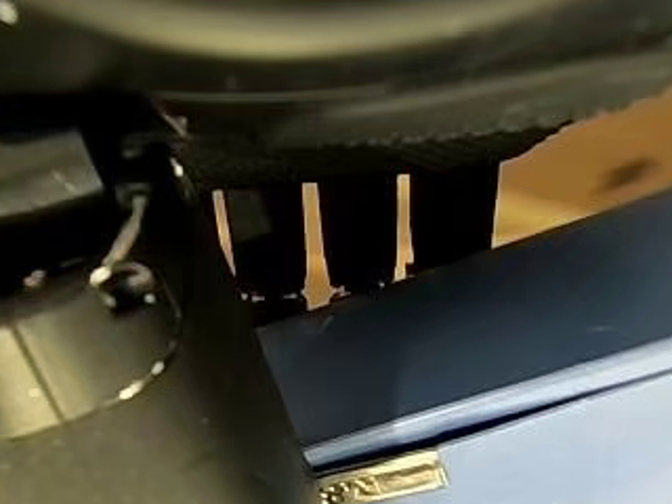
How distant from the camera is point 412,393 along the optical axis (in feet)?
0.28

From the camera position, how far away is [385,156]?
0.08 meters

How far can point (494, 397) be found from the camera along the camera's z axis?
0.261ft

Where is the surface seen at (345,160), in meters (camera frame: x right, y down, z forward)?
(0.001, -0.011, 0.080)

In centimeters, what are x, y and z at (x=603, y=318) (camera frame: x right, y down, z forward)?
(3.4, 0.9, 8.3)

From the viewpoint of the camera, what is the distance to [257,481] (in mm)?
58

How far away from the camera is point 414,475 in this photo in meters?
0.09

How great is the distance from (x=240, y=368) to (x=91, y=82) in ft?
0.09

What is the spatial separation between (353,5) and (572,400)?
5.4 cm

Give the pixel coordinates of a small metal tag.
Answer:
[383, 484]

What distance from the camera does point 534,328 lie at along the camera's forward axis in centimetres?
8.6

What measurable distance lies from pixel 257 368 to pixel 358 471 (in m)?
0.03

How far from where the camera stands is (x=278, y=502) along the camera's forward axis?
60mm

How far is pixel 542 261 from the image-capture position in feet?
0.31

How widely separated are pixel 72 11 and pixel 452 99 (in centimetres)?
3.1
